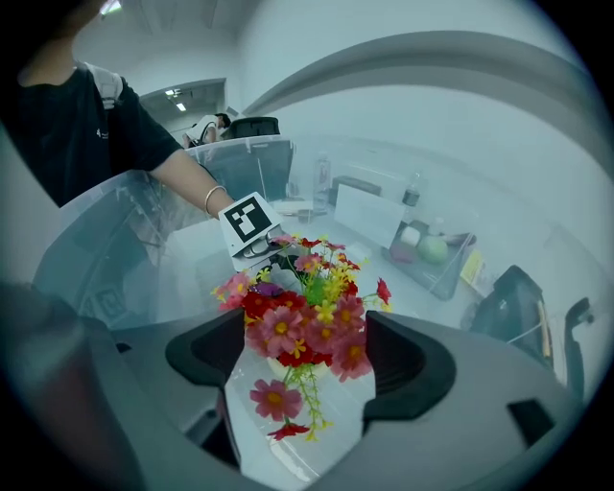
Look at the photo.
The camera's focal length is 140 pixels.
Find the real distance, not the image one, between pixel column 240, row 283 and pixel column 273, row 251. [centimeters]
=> My estimate is 10.1 centimeters.
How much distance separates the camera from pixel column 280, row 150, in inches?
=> Its depth is about 16.6 inches.
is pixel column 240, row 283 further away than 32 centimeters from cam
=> No
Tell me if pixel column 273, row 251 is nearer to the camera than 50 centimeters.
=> Yes
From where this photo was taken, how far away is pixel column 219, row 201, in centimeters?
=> The depth is 25.1 centimeters.
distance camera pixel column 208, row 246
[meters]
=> It's roughly 0.437 meters from the lens.
